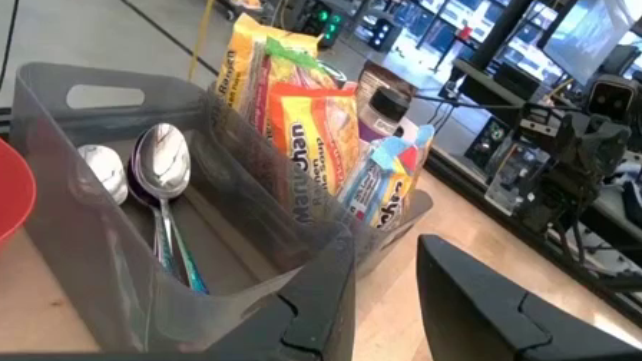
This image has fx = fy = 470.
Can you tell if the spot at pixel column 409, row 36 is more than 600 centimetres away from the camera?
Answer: Nope.
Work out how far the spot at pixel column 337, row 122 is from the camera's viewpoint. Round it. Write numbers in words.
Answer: Forty centimetres.
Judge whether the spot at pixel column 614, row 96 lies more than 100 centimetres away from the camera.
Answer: Nope.
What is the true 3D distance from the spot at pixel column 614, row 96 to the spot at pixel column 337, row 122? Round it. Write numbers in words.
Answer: Thirty-seven centimetres.
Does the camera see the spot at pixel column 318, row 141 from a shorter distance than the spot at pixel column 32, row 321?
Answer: Nope.
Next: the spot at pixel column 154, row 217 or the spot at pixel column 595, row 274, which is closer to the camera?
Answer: The spot at pixel column 154, row 217.
